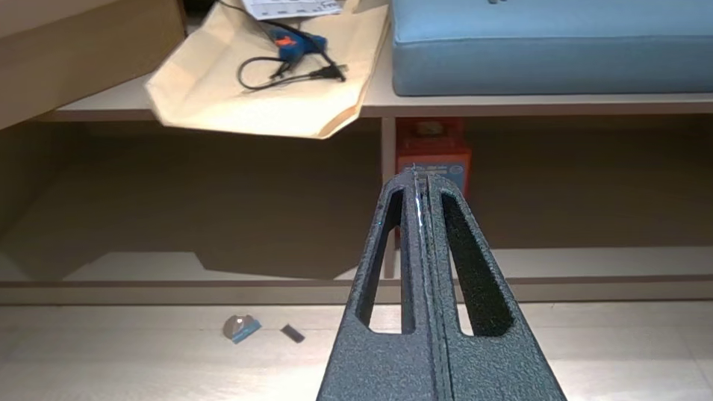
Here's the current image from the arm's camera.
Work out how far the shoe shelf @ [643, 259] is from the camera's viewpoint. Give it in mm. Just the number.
886

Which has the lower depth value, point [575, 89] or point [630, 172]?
point [575, 89]

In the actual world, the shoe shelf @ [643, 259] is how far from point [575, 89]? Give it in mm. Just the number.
419

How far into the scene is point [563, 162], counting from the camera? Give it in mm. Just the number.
1115

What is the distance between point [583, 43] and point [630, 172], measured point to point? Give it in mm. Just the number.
574

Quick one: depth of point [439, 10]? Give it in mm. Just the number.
684

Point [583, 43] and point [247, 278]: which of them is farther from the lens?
point [247, 278]

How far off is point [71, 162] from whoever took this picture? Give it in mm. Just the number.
1203

